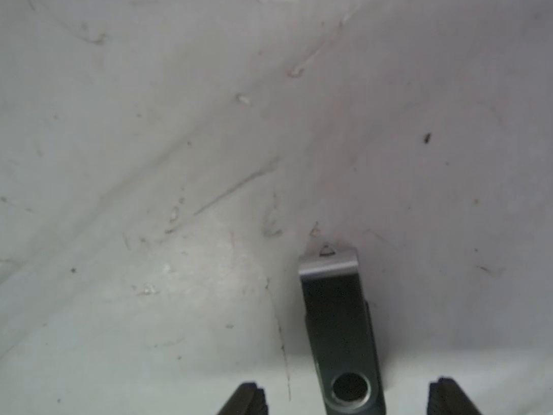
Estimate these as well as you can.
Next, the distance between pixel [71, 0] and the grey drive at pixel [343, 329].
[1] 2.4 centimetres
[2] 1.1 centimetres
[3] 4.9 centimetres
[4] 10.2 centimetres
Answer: 4
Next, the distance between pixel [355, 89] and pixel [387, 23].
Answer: 1.6 centimetres
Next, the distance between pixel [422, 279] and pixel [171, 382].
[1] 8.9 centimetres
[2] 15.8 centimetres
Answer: 1
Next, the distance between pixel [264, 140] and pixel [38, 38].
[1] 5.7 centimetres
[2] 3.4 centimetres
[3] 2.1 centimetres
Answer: 1
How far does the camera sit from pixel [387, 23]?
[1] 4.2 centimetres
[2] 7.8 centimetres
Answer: 2
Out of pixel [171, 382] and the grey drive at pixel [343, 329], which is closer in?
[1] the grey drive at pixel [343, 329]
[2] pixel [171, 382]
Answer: 1
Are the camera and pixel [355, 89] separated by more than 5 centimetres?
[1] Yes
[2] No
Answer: 1
